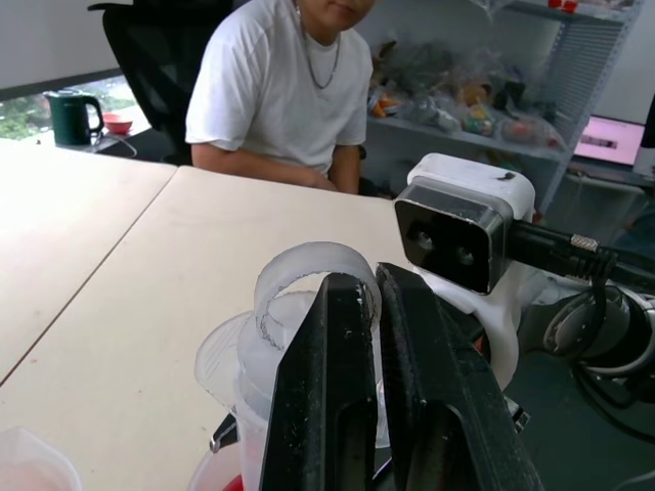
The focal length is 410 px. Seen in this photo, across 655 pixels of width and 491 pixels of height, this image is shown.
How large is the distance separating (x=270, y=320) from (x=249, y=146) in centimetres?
87.0

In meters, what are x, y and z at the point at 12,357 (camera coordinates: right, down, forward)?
(-0.235, 0.082, 0.296)

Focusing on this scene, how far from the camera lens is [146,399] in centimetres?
28.6

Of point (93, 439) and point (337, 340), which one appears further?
point (93, 439)

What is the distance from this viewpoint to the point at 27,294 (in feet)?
1.146

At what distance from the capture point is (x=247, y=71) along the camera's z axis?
81.1 centimetres

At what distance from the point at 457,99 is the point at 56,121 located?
1.370 m

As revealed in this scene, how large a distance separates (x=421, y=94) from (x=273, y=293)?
5.081ft

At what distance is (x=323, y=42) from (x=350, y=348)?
3.024 ft

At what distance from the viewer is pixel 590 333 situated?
23.4cm

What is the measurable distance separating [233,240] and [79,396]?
0.238 m

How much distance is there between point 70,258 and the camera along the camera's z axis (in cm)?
39.8

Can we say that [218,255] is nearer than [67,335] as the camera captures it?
No

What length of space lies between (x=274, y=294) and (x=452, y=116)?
1529 millimetres

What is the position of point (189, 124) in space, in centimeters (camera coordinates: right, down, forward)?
(-29.2, -25.9, 84.3)

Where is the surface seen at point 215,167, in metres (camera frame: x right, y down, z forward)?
(-0.241, -0.171, 0.857)

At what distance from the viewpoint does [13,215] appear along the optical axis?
17.29 inches

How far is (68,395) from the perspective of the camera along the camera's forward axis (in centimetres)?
27.8

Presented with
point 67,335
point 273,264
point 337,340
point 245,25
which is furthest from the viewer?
point 245,25

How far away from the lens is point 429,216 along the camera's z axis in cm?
14.0

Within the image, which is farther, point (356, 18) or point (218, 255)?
point (356, 18)

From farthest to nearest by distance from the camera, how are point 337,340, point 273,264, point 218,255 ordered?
point 218,255 > point 273,264 > point 337,340

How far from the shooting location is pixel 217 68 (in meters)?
0.799
